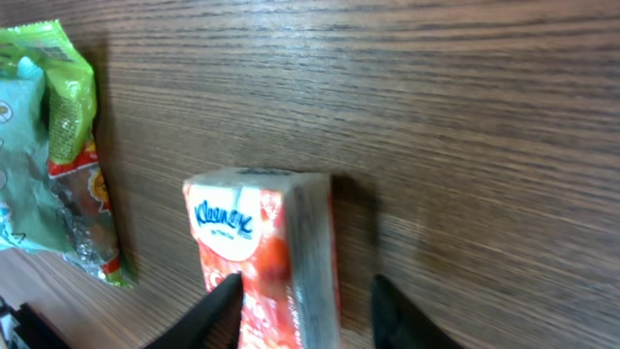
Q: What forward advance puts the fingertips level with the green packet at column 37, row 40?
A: Depth-wise, along the approach, the green packet at column 37, row 40 lies in front of the fingers by 10.1 cm.
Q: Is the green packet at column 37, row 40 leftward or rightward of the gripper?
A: To center on the green packet at column 37, row 40, the arm must translate left.
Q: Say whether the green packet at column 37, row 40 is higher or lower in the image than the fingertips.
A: In the image, the green packet at column 37, row 40 appears higher than the fingertips.
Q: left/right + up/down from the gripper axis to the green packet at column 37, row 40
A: In the tool frame, pointing the fingers straight at the green packet at column 37, row 40 calls for a shift of 13.9 cm left and 6.7 cm up.
